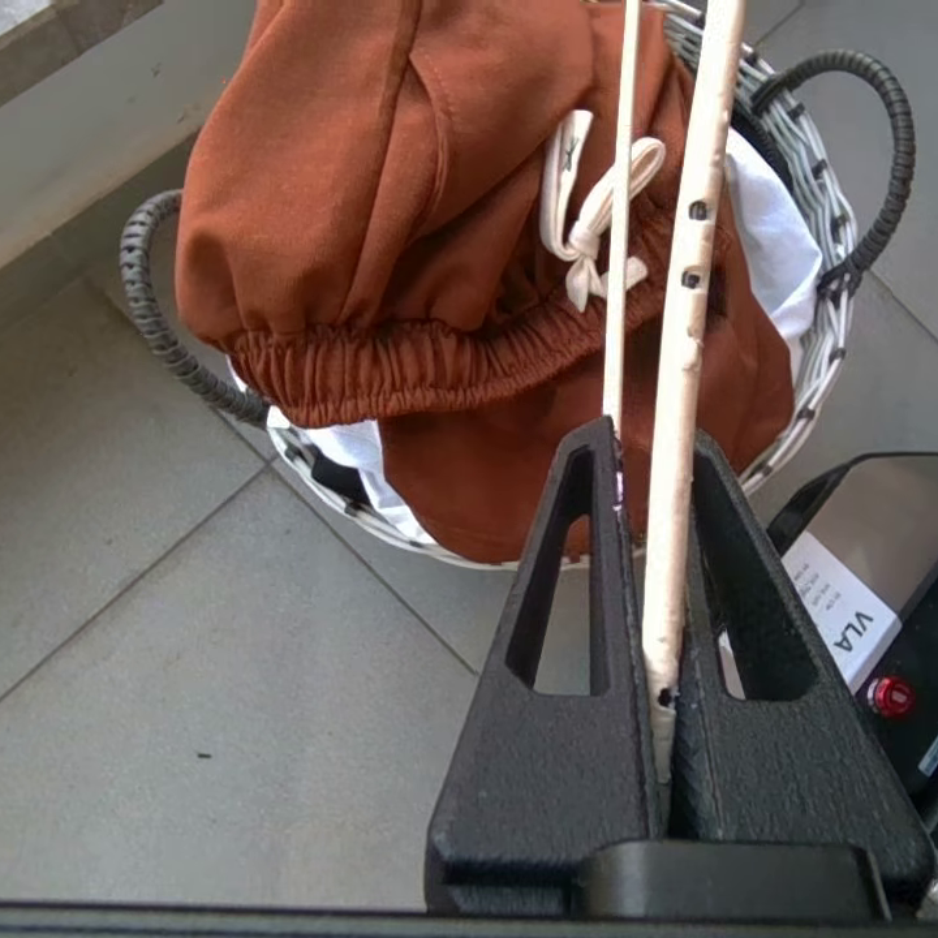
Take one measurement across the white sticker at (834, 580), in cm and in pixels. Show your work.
True span ≈ 10.0 cm
Edges: (810, 534), (878, 662)
Span in pixels = √((878 − 810)² + (662 − 534)²) = 145 px
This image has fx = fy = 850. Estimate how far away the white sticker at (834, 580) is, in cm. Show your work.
Depth = focal length × true span ÷ span in pixels = 850 × 10.0 ÷ 145 = 58.6 cm
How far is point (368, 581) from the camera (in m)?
0.781
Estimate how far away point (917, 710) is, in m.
0.591
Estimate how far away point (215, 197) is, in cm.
31.9
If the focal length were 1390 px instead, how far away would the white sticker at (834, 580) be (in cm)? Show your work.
Depth = focal length × true span ÷ span in pixels = 1390 × 10.0 ÷ 145 = 95.9 cm
